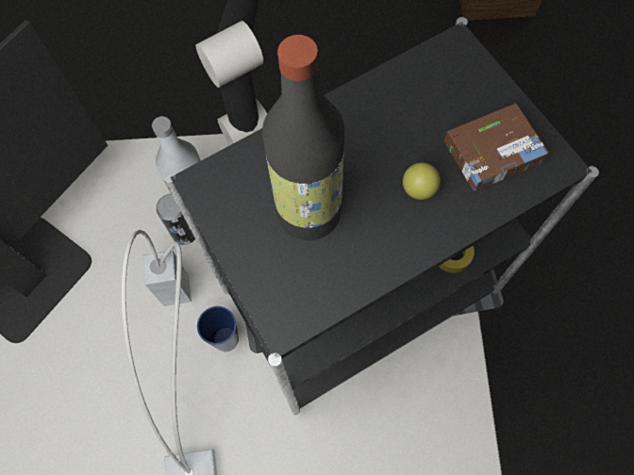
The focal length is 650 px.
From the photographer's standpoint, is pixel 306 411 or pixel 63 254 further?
pixel 63 254

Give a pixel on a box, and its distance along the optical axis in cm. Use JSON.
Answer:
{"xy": [495, 147], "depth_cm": 77.2}

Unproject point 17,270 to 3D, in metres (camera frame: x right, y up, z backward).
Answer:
(-0.542, -0.059, -1.164)

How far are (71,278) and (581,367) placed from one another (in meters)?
1.59

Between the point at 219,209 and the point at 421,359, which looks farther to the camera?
the point at 421,359

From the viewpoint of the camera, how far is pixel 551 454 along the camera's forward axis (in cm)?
200.3

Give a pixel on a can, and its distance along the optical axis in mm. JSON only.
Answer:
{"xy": [174, 220], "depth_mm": 1164}

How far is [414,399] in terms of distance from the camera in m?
1.17

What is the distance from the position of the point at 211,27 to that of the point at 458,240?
2.12m

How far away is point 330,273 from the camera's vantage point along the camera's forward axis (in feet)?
2.45

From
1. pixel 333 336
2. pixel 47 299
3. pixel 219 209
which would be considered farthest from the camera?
pixel 47 299

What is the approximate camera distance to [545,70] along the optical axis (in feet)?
8.20

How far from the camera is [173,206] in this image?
116.8cm

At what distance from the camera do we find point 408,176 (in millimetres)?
751

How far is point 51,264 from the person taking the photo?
126.4 centimetres

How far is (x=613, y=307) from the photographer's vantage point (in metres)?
2.16

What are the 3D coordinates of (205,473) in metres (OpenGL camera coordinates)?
(-0.189, -0.400, -1.101)

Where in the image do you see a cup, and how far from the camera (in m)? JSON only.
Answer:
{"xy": [218, 328], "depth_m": 1.207}

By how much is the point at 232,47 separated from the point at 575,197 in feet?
1.71

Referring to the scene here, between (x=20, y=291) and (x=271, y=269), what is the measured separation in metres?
0.69
